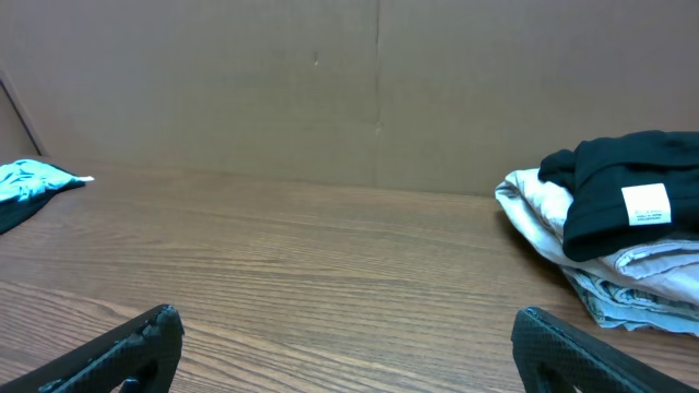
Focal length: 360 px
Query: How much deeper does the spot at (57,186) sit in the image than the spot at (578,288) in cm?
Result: 28.7 cm
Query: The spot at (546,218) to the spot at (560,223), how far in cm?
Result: 2.8 cm
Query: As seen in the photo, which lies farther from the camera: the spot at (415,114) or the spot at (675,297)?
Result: the spot at (415,114)
